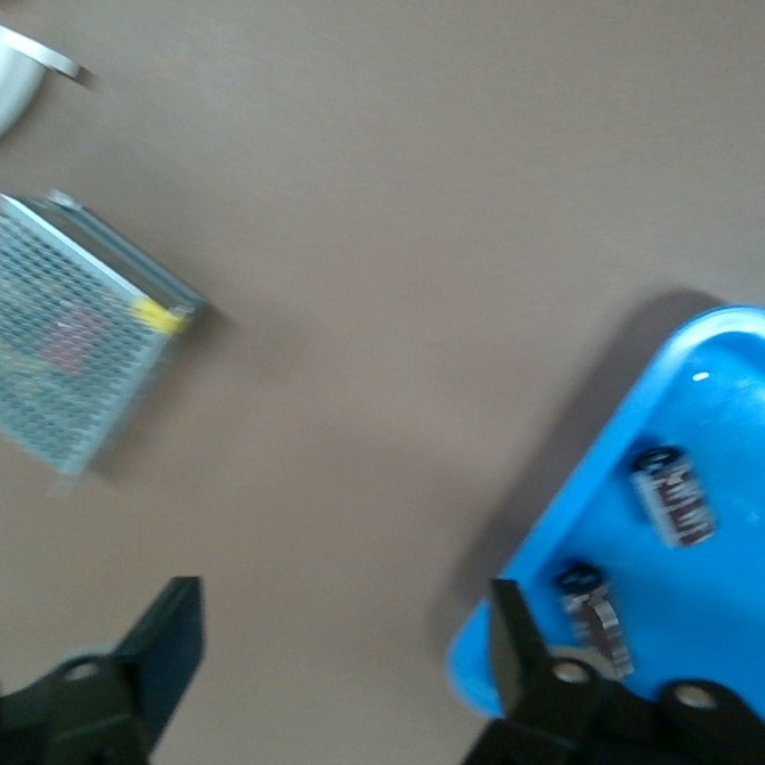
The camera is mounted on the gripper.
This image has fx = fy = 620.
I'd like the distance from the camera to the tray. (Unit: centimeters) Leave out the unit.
29.2
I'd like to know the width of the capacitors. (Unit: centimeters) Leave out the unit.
2.9
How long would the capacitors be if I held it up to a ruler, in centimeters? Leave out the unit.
5.3
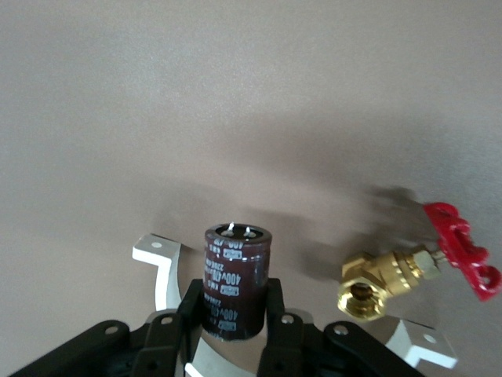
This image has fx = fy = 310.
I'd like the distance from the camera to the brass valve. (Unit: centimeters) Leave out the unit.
16.0
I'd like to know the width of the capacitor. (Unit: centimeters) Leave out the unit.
2.8
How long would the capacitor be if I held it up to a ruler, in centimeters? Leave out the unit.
5.2
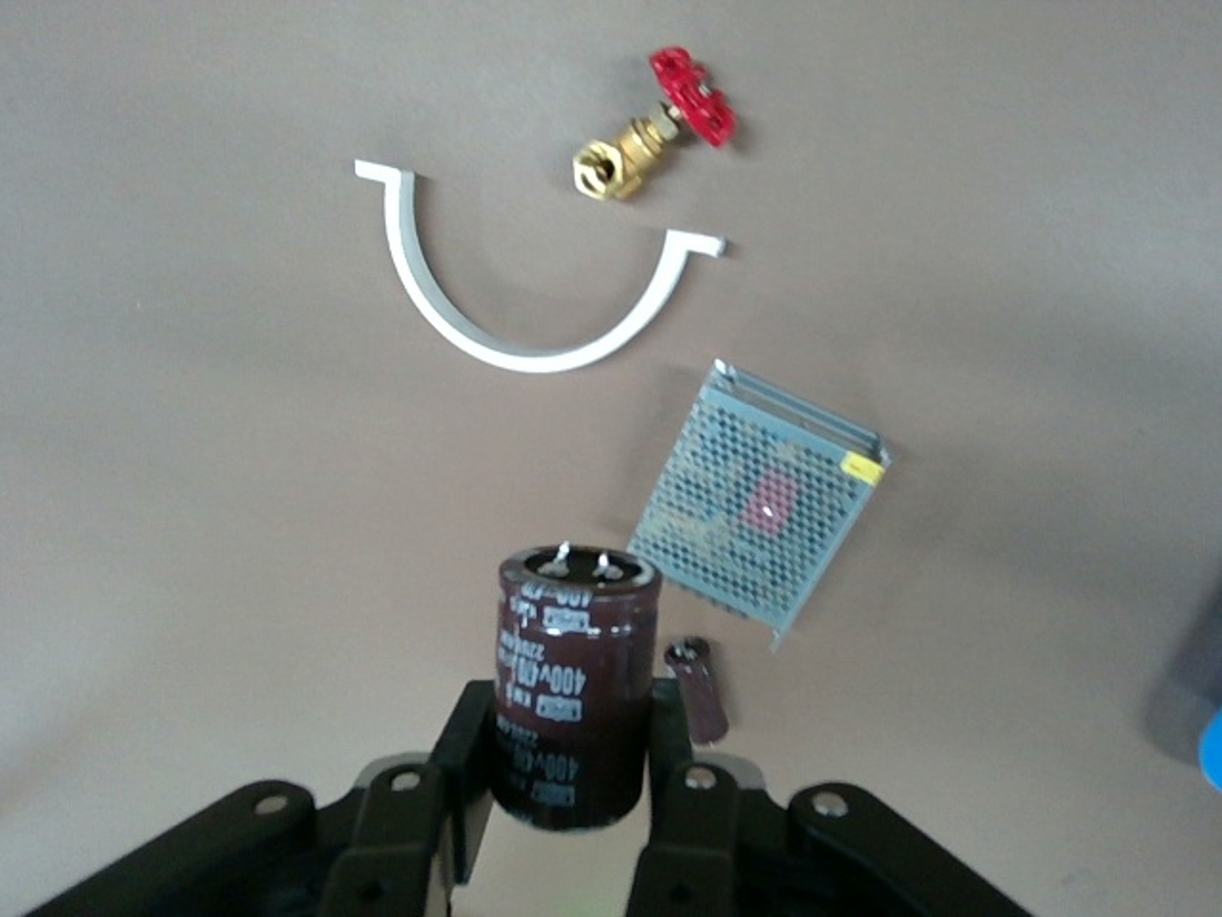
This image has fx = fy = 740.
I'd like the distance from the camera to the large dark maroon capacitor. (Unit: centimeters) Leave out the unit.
12.6
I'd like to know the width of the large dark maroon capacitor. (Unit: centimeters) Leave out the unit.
2.8
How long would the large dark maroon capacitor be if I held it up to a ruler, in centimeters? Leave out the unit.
5.1
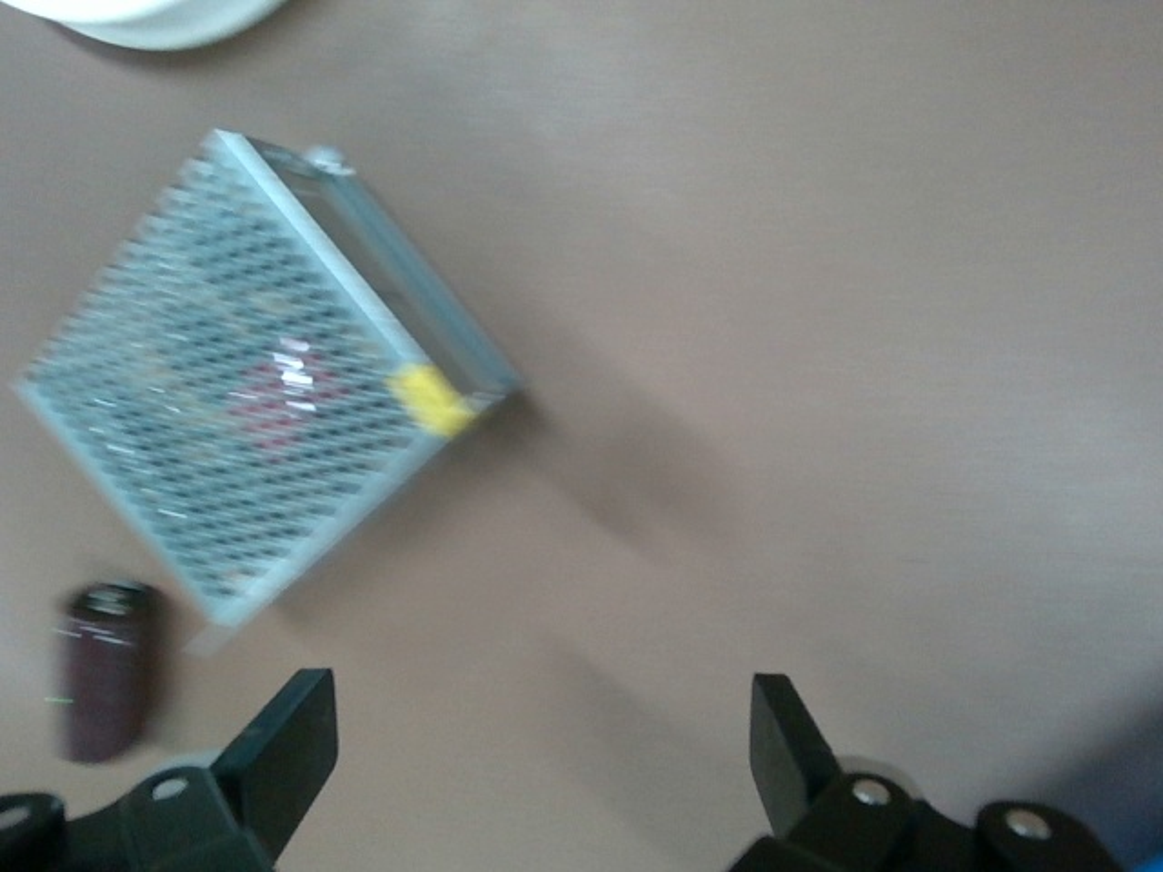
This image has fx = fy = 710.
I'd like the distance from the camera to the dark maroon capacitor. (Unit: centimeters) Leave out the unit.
25.2
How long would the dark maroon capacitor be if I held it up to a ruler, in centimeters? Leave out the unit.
6.5
